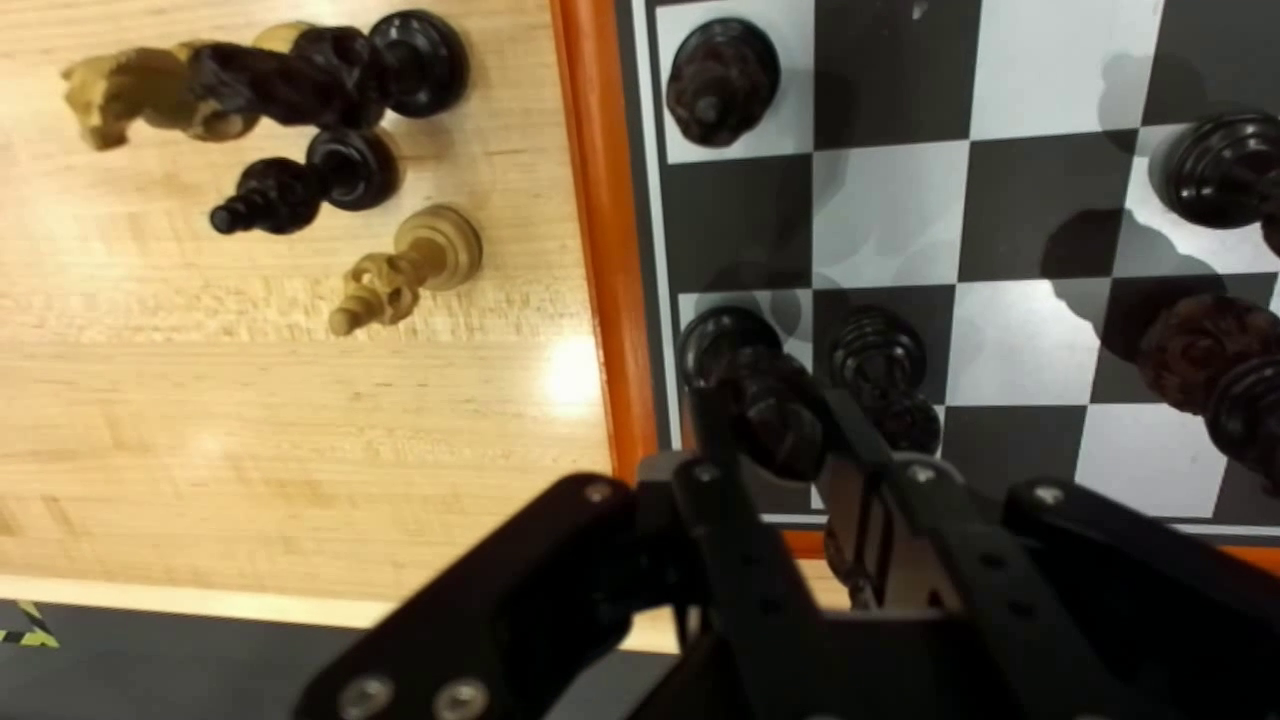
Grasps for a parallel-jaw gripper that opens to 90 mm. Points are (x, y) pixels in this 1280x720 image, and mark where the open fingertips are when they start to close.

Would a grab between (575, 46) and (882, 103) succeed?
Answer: Yes

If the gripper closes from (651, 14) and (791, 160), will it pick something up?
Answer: Yes

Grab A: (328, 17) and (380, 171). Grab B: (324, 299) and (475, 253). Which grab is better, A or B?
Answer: B

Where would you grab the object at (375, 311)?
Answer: [[386, 217], [400, 333]]

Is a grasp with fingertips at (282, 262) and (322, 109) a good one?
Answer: Yes

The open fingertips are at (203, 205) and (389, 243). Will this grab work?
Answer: No

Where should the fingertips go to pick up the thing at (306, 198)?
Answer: [[278, 125], [312, 249]]

